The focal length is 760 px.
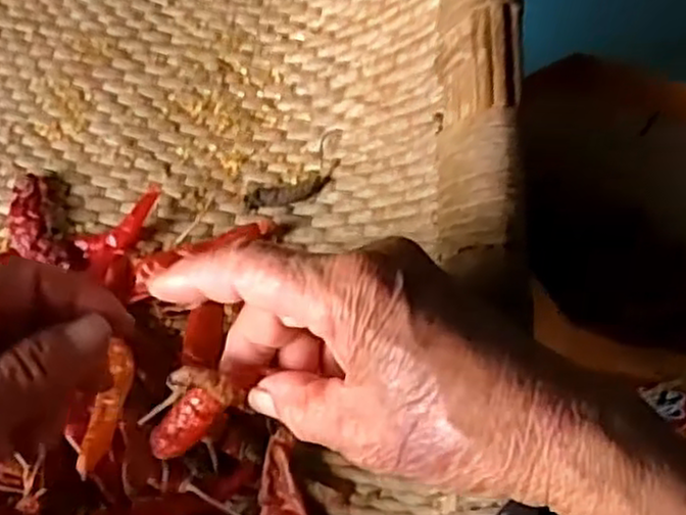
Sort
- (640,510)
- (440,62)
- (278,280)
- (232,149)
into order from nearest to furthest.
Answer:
1. (640,510)
2. (278,280)
3. (440,62)
4. (232,149)

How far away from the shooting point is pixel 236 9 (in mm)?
488

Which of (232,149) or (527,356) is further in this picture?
(232,149)

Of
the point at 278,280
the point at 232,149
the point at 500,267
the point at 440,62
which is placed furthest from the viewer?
the point at 232,149

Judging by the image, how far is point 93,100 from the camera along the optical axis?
0.443 m

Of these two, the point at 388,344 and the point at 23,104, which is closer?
the point at 388,344

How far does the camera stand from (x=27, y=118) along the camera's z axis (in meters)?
0.434

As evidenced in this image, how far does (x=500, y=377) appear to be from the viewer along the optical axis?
21.5 cm

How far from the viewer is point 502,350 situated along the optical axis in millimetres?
221

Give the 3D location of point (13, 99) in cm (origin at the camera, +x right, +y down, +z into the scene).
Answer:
(-18.1, -8.7, 44.0)

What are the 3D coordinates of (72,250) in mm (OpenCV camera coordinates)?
(-134, -3, 390)

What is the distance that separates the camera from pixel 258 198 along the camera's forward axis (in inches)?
16.37

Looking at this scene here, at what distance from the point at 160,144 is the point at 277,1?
0.413 feet

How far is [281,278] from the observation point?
0.232m

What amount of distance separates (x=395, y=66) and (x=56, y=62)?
195 mm

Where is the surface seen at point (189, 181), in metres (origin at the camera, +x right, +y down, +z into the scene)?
(-0.083, -0.041, 0.425)

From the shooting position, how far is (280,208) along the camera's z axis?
41.3 centimetres

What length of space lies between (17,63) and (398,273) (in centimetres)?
32.1

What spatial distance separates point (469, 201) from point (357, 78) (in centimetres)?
13.2

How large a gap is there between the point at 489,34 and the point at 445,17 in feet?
0.113

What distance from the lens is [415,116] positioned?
1.292 ft

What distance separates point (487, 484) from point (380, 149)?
225 mm

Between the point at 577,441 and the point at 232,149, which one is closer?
the point at 577,441
